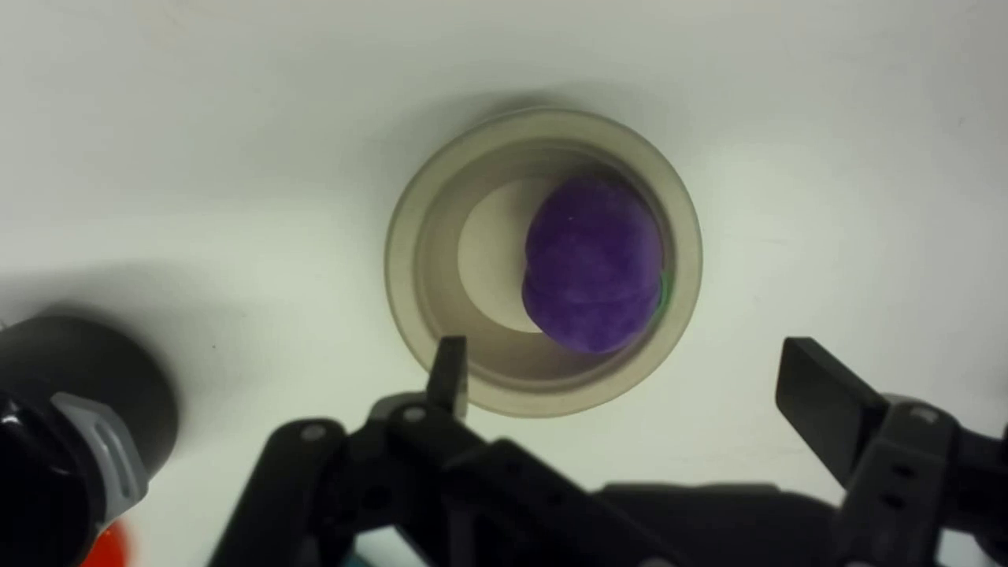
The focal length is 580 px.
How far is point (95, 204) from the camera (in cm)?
29.9
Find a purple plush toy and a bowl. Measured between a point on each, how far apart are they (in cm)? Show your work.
Purple plush toy: at (593, 242), depth ≈ 25.7 cm
Bowl: at (481, 186), depth ≈ 29.4 cm
Gap across the image ≈ 6.0 cm
Depth gap = 29.4 − 25.7 = 3.7 cm
Total distance = √(gap across the image² + depth gap²) = √(6.0² + 3.7²) = 7.0 cm
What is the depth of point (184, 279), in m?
0.314
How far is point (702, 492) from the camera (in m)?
0.095
